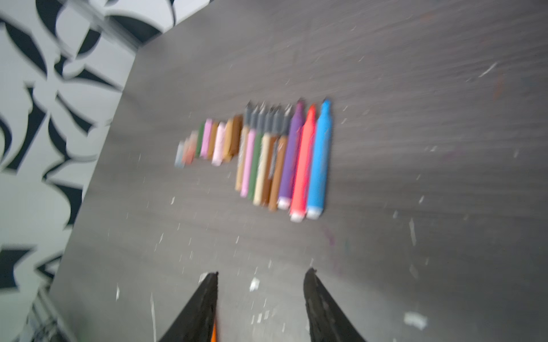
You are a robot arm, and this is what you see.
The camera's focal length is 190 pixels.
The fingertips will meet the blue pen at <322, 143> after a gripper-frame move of 0.064 meters to the right, 0.024 meters up and 0.127 meters forward.
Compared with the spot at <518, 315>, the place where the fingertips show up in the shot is higher.
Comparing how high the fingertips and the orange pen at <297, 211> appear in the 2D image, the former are lower.
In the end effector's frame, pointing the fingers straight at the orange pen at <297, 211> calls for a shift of 0.036 meters to the right and 0.031 meters down.
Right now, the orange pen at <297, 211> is 0.103 meters from the gripper tips.
